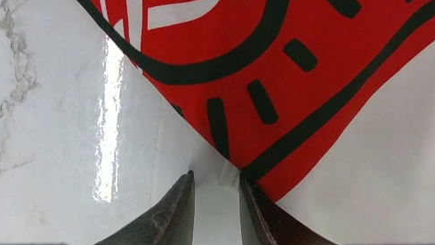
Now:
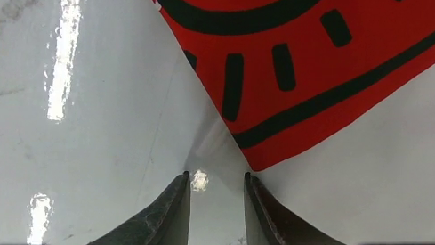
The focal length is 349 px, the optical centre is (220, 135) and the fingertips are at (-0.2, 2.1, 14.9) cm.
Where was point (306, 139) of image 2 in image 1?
[300, 168]
